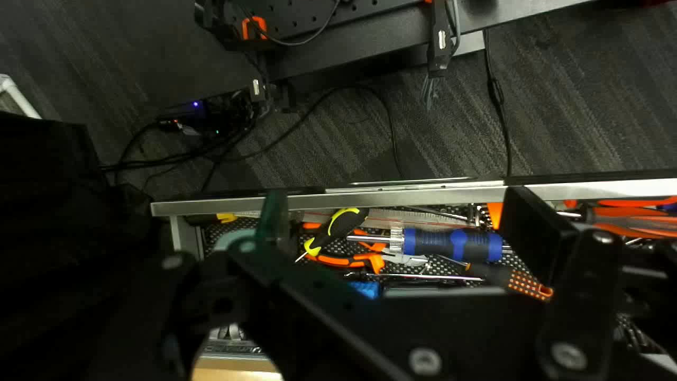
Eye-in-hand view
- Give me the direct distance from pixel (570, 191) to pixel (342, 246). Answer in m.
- ~0.299 metres
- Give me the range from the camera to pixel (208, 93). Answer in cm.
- ~54.8 centimetres
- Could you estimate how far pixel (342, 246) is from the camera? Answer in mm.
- ~567 millimetres
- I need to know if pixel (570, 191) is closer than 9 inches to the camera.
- Nope
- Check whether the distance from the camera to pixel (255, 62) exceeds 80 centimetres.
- Nope
